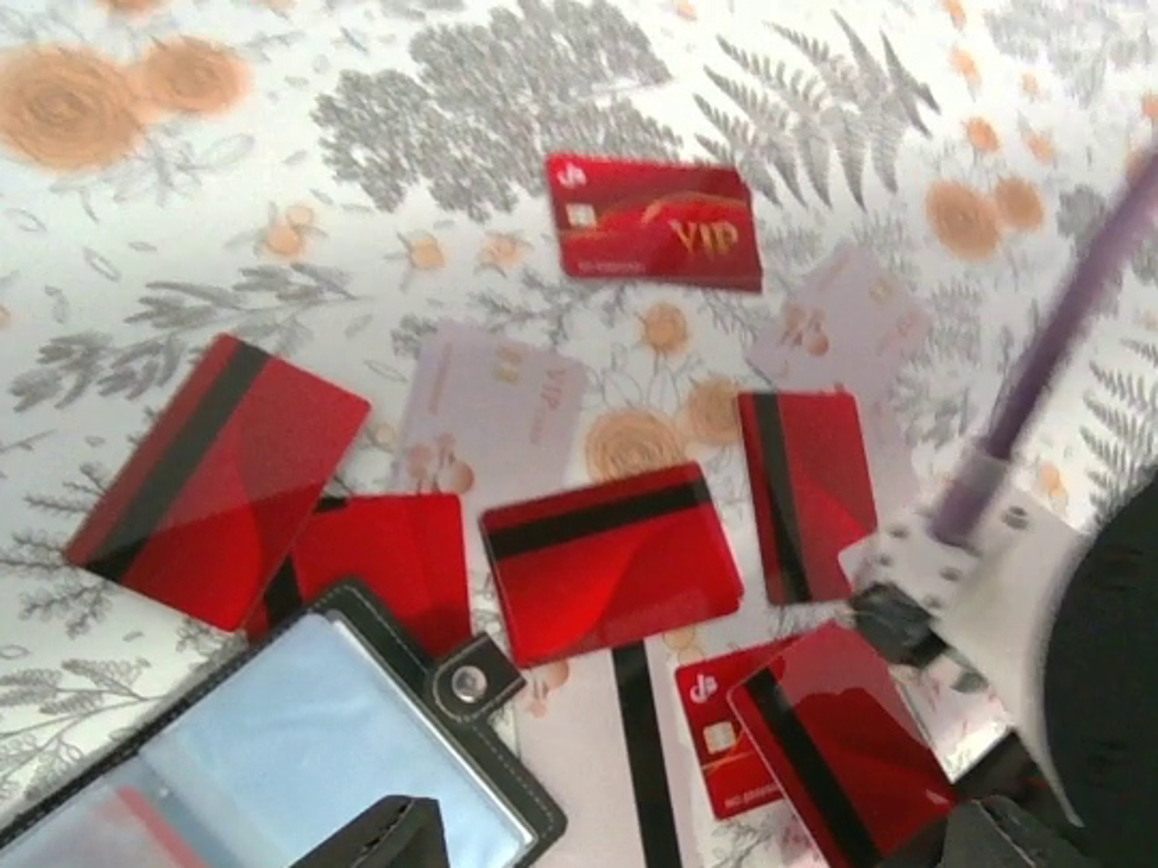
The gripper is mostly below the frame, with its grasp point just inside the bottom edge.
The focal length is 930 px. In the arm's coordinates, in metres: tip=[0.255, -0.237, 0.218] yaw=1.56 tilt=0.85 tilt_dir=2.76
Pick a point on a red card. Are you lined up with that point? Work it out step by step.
Red card: pixel (189, 530)
Where the gripper would land if lowered vertically: (440, 839)
Error right in the image: about -0.081 m
Error up in the image: about 0.088 m
Image right, in the arm's axes = (cos(yaw), sin(yaw)) = (cos(1.56), sin(1.56)) = (0.011, 1.000)
Image up, in the arm's axes = (-sin(yaw), cos(yaw)) = (-1.000, 0.011)
Move = error right * image right + error up * image up = -0.081 * (0.011, 1.000) + 0.088 * (-1.000, 0.011) = (-0.089, -0.080) m
New position = tip + move = (0.255, -0.237) + (-0.089, -0.080) = (0.166, -0.317) m
Distance to move = sqrt((-0.089)^2 + (-0.080)^2) = 0.120 m
Lined up (within 0.02 m)? 0.120 >= 0.02, so no
